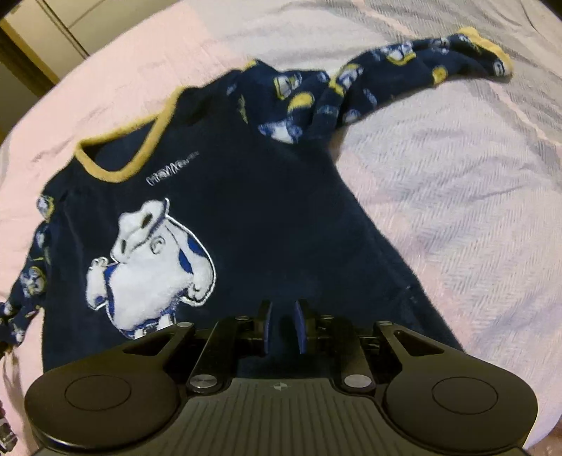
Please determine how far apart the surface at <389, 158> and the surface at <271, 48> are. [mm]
275
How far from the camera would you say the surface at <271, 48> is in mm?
332
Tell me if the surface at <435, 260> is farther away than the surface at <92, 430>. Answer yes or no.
Yes.
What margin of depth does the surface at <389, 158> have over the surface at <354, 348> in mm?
153
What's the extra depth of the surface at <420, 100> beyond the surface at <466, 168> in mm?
38
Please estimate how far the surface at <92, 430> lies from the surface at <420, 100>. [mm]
362
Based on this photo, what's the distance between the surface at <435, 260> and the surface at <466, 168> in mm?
109
